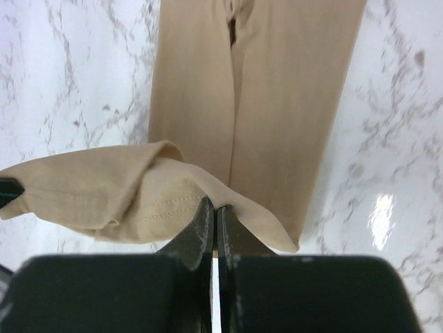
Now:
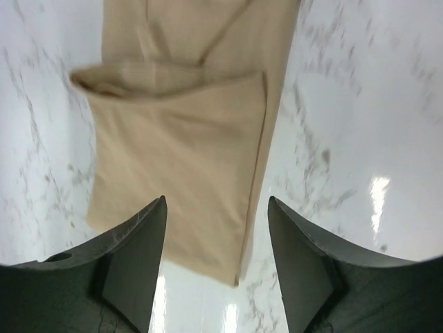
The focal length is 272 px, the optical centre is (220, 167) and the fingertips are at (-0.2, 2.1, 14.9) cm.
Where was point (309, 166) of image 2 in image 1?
[398, 71]
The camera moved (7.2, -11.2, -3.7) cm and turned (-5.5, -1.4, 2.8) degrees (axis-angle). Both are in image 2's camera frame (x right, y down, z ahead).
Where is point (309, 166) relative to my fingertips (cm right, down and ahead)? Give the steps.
Match in image 1: (398, 71)
Lens distortion: small
Without the rotation = (398, 71) rotated by (5.5, 1.4, -2.8) degrees = (410, 29)
Parallax in y = 29 - 166 = -137 px
Pixels from centre = 29 - 167 = -138 px
Depth = (focal length * move down - pixels from centre * move ahead) / parallax = (272 * (-11.2) - (-138) * (-3.7)) / (-137) = (-3046.4 - 510.6) / (-137) = -3557 / (-137) = 26.0 cm
Right of the camera = (x - centre x) * depth / focal length = (309 - 220) * 26.0 / 272 = 8.5 cm
Down from the camera = (y - centre y) * depth / focal length = (166 - 167) * 26.0 / 272 = -0.1 cm
From the fingertips = (right, down, depth) - fingertips = (8.5, -0.1, 26.0) - (-0.2, 2.1, 14.9) = (8.7, -2.2, 11.1) cm
Would closing now pinch that exact spot? no
